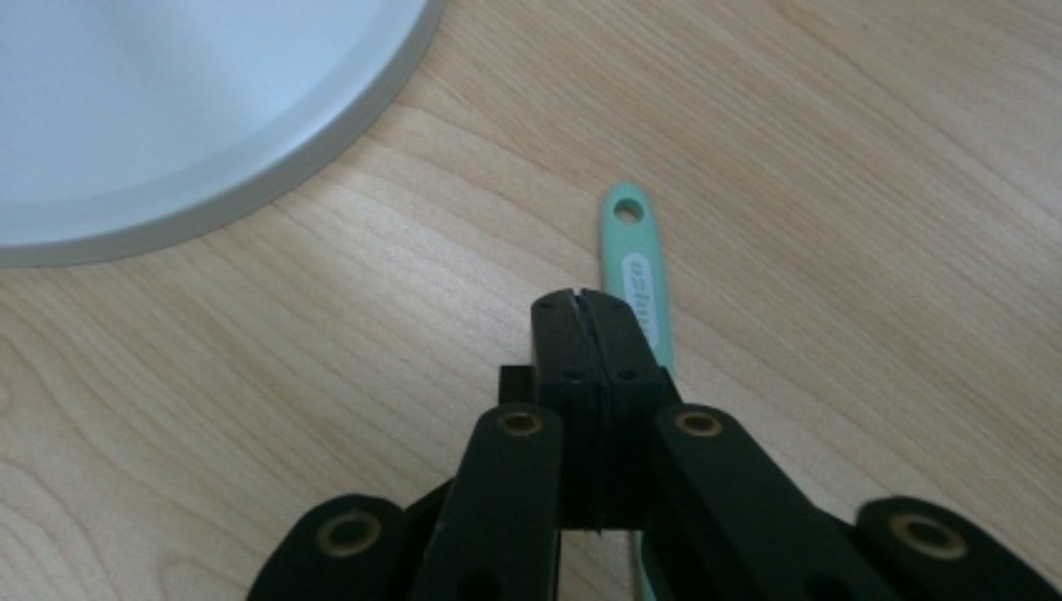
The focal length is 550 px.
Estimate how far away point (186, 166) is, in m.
0.135
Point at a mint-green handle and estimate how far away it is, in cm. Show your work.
Location: (632, 256)
Opposite edges: (604, 280), (663, 274)
Apparent size = sqrt((663 - 604)^2 + (280 - 274)^2) = 59 px
Actual size: about 1.5 cm
Depth = focal length * actual size / apparent size = 550 * 1.5 / 59 = 14.0 cm
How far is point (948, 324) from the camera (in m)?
0.141
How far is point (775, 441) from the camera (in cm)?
13.1
